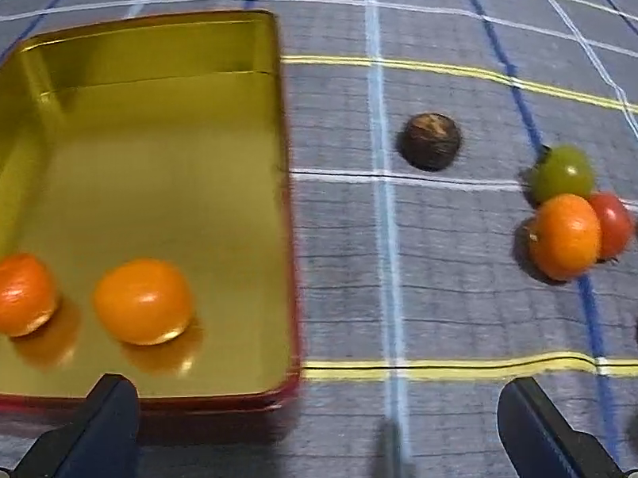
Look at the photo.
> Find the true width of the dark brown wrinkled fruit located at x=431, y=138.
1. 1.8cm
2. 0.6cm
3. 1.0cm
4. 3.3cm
4
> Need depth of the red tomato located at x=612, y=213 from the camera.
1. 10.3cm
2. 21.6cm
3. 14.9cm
2
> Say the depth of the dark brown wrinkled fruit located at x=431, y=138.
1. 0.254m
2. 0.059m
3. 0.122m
1
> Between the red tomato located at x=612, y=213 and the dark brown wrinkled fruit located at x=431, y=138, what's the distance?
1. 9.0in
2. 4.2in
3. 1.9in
2
